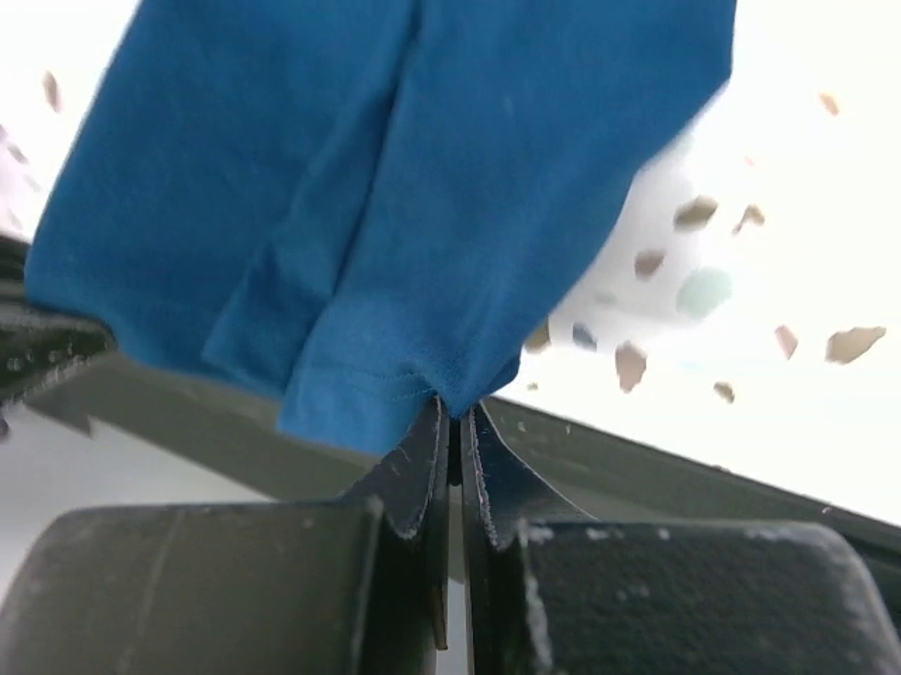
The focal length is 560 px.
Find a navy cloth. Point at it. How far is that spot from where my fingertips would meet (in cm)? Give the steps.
Where the fingertips would meet: pixel (456, 412), depth ≈ 14.9 cm
Navy cloth: pixel (327, 207), depth ≈ 19.3 cm
Forward = object depth - fingertip depth = 19.3 - 14.9 = 4.4 cm
Right of the fingertips ≈ -4.6 cm
Down from the fingertips ≈ -6.6 cm
Distance = sqrt(forward^2 + right^2 + down^2) = sqrt(4.4^2 + (-4.6)^2 + (-6.6)^2) = 9.2 cm
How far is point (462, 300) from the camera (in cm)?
18.5
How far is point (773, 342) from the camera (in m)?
0.194
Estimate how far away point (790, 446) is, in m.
0.204
